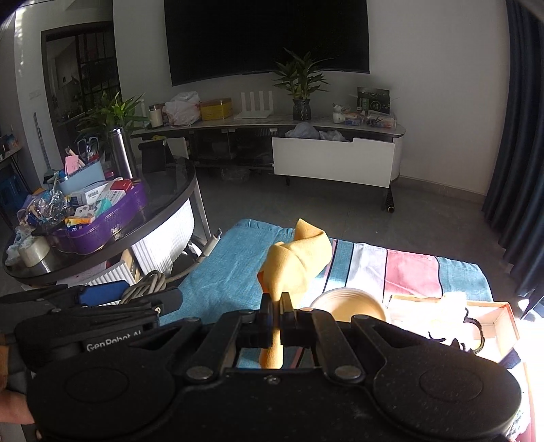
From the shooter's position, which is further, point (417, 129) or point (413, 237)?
point (417, 129)

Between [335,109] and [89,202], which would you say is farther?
[335,109]

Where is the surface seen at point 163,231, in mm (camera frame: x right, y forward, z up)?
(-300, 646, 20)

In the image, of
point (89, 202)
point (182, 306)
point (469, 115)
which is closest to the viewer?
point (182, 306)

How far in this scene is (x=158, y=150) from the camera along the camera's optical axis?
73.6cm

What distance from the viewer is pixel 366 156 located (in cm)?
105.8

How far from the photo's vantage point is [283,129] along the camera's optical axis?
1.214 meters

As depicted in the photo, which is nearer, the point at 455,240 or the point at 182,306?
the point at 182,306

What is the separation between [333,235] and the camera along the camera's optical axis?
1151 mm

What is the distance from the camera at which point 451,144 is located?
118.3 cm

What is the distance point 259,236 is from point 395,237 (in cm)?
83.2

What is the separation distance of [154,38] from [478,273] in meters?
2.324

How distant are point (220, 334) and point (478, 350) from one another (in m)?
0.358

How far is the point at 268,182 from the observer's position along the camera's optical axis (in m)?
1.616

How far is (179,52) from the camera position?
4.396 ft

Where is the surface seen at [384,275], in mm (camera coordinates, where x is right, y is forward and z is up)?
(195, 413, -65)

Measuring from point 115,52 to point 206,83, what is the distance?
120.4 centimetres

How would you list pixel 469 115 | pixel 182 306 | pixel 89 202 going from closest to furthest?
pixel 182 306
pixel 89 202
pixel 469 115

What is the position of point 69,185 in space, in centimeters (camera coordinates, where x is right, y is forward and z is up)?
(-58.5, 54.3, 15.2)

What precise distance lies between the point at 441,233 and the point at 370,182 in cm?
46.6

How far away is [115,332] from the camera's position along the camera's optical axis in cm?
10.9

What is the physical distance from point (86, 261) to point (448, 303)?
646 millimetres

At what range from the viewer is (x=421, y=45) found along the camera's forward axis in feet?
2.975
